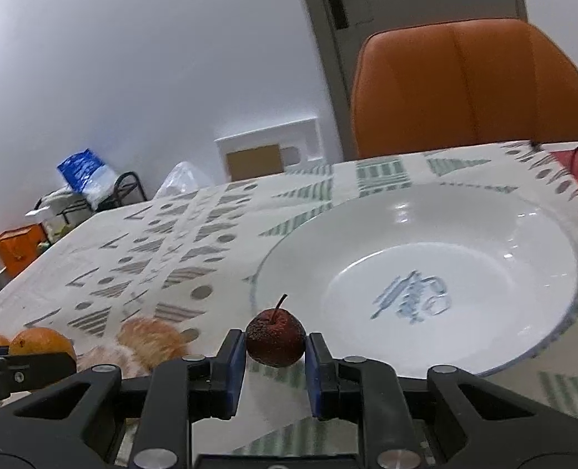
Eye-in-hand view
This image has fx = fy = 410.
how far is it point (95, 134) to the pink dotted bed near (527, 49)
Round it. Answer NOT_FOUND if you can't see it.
NOT_FOUND
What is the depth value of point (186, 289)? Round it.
around 35 cm
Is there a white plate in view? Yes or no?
yes
